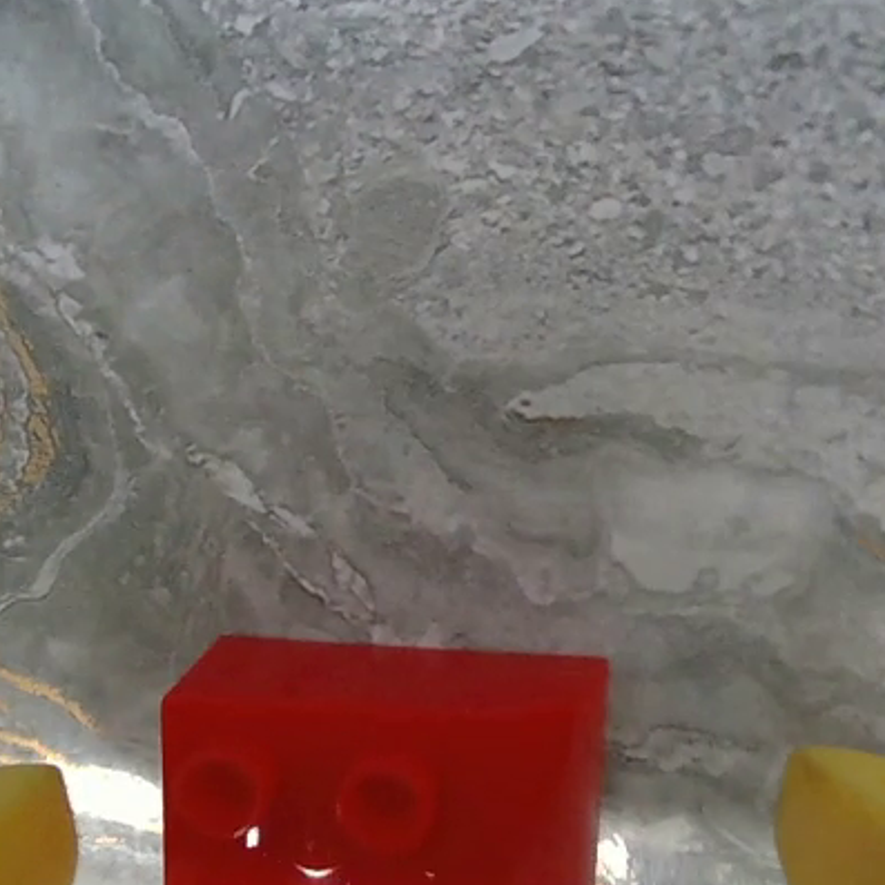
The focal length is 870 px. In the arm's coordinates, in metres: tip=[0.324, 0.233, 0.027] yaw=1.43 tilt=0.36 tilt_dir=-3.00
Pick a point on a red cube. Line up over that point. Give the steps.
Red cube: at (384, 808)
Going straight down, the gripper lands at: (425, 798)
Offset right in the picture ≈ -0.004 m
Offset up in the picture ≈ 0.001 m
Picture right, in the arm's axes = (cos(yaw), sin(yaw)) = (cos(1.43), sin(1.43)) = (0.140, 0.990)
Picture up, in the arm's axes = (-sin(yaw), cos(yaw)) = (-0.990, 0.140)
Move = offset right × picture right + offset up × picture up = -0.004 × (0.140, 0.990) + 0.001 × (-0.990, 0.140) = (-0.002, -0.004) m
Goal = tip + move = (0.324, 0.233) + (-0.002, -0.004) = (0.322, 0.229) m
Distance to move = √((-0.002)² + (-0.004)²) = 0.004 m
Lined up before moving (within 0.02 m)? 0.004 < 0.02, so yes
